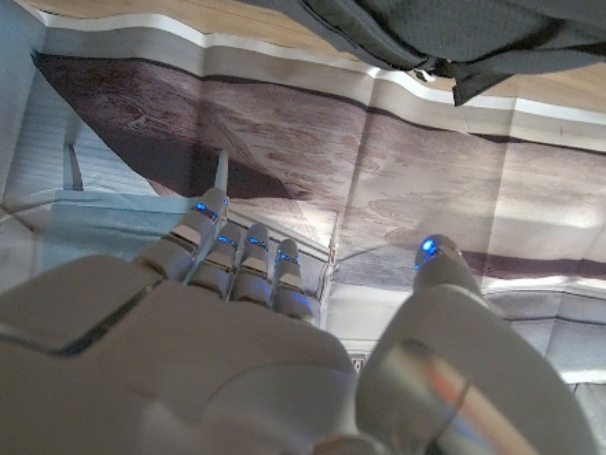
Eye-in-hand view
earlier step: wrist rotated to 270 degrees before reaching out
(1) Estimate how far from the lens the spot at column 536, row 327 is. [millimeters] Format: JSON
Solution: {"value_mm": 571}
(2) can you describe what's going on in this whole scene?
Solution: a grey robot hand with small blue lights on its fingers is reaching over a creased sheet with a printed picture on it. a dark fabric item sits at the top right, and there's a wooden surface along the top edge.
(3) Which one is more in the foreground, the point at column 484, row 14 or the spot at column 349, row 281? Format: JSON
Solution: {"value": "point at column 484, row 14"}
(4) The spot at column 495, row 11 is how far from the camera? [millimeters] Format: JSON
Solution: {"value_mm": 231}
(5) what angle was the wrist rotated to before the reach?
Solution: 270 degrees
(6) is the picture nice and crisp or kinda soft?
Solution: kinda soft and a bit hazy
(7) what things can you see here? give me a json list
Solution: ["robot hand", "creased printed sheet", "dark fabric item", "wooden surface"]
